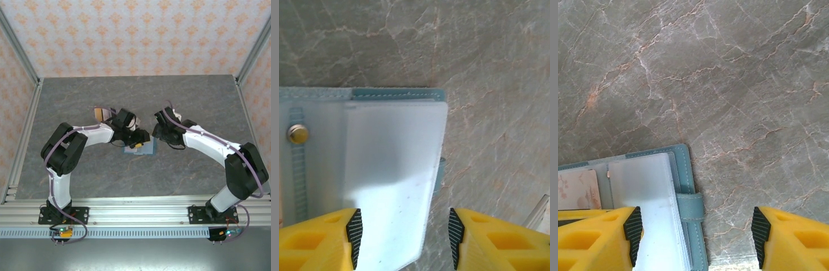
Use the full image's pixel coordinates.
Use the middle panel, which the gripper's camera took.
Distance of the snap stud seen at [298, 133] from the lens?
Approximately 2.8 inches.
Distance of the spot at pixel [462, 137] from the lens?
Approximately 6.5 inches.
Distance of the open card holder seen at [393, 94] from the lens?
Approximately 4.0 inches.
